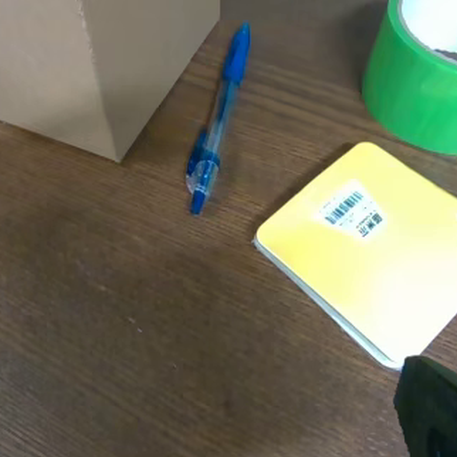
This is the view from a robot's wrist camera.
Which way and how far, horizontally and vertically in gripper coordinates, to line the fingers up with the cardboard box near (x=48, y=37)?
5cm left / 6cm up
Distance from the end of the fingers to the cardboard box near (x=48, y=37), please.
15cm
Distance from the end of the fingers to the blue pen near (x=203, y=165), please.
15cm
